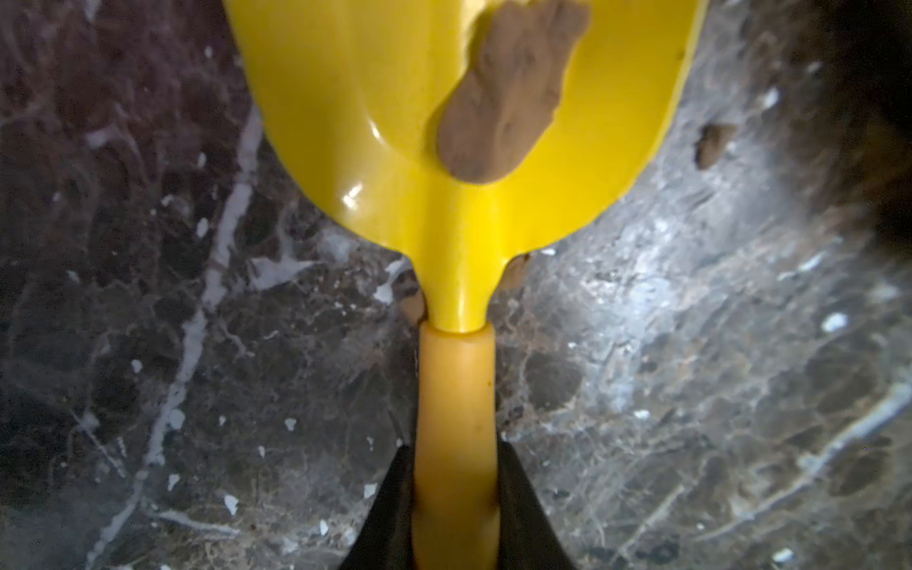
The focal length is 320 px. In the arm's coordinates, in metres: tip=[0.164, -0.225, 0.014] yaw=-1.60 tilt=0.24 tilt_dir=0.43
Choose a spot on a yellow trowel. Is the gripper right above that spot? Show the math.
Yellow trowel: at (384, 123)
Where the gripper would land: (448, 457)
Offset right in the picture ≈ -0.011 m
Offset up in the picture ≈ 0.085 m
Picture right, in the arm's axes = (cos(yaw), sin(yaw)) = (cos(-1.60), sin(-1.60)) = (-0.029, -1.000)
Picture up, in the arm's axes = (-sin(yaw), cos(yaw)) = (1.000, -0.029)
Move = offset right × picture right + offset up × picture up = -0.011 × (-0.029, -1.000) + 0.085 × (1.000, -0.029) = (0.085, 0.009) m
Goal = tip + move = (0.164, -0.225) + (0.085, 0.009) = (0.249, -0.216) m
Distance to move = √(0.085² + 0.009²) = 0.085 m
Lined up (within 0.02 m)? 0.085 ≥ 0.02, so no
